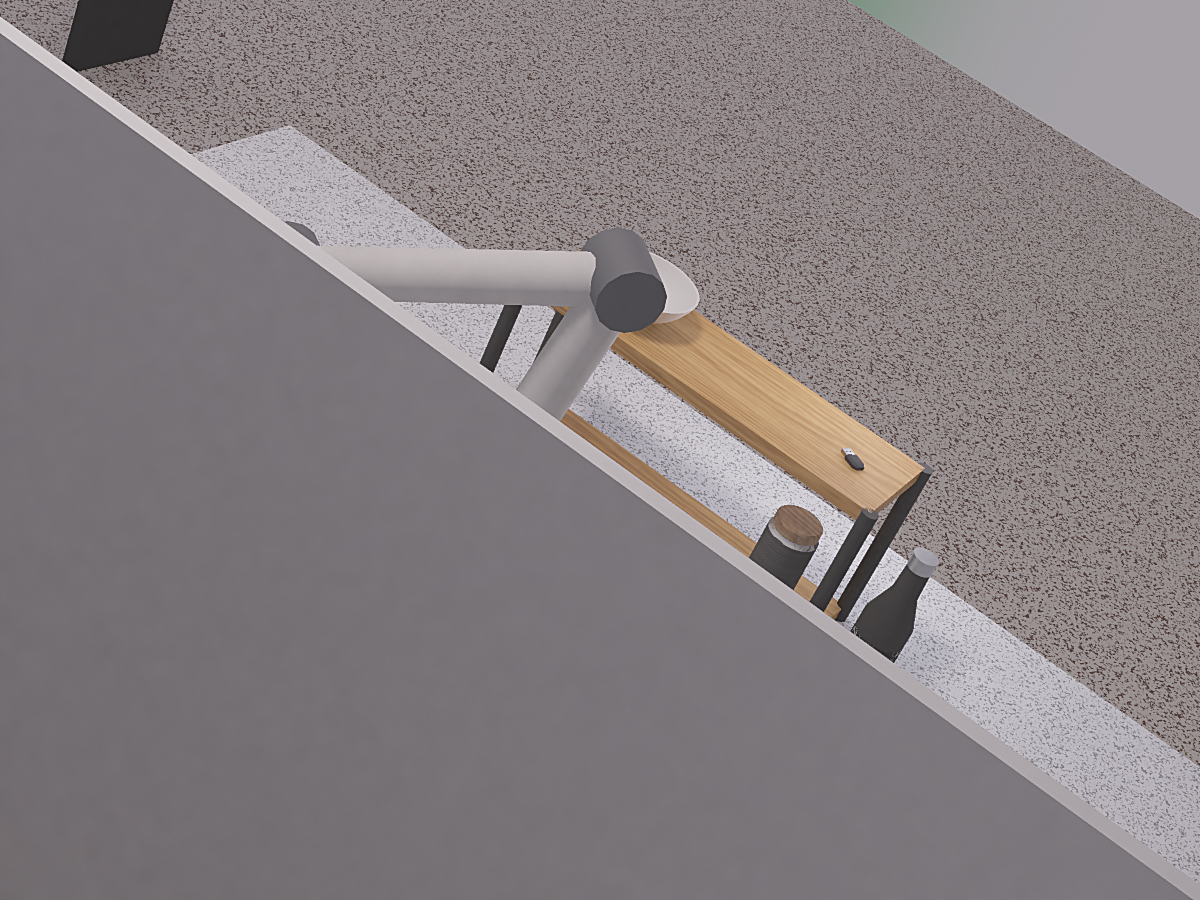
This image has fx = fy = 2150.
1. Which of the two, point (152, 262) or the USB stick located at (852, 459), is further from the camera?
the USB stick located at (852, 459)
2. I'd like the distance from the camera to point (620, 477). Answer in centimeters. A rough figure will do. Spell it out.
one hundred sixty-one centimetres
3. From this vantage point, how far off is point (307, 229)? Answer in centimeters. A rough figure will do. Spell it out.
two hundred thirty-nine centimetres
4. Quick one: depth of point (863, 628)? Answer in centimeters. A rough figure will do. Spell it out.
two hundred thirty-seven centimetres
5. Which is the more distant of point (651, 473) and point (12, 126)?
point (651, 473)
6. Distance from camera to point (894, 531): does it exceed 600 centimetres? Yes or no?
no
